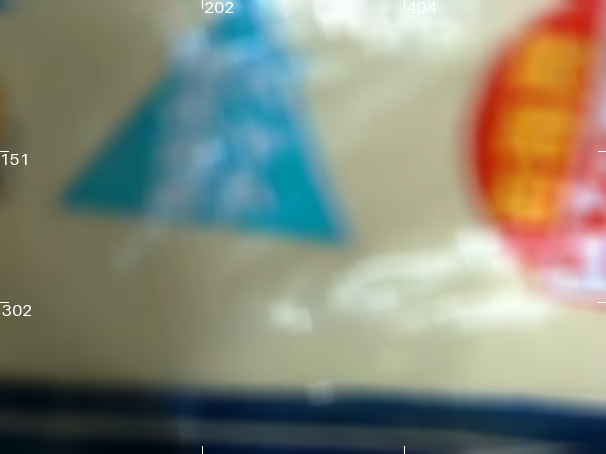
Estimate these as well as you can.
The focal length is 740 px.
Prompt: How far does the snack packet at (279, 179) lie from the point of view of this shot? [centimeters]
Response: 11.3

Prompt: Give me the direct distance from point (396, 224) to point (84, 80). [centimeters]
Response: 5.2

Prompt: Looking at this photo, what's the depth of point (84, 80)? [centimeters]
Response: 10.3

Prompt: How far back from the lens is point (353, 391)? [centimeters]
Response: 12.5

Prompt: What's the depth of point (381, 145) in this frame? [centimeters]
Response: 11.4

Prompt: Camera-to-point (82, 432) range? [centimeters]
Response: 11.8

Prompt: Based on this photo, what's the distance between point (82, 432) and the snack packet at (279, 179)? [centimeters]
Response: 5.3

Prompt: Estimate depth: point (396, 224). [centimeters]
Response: 11.9

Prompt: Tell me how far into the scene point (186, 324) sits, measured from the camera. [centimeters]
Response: 11.7

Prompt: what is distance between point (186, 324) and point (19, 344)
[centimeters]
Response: 2.7

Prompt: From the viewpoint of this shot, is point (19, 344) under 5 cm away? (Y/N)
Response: N

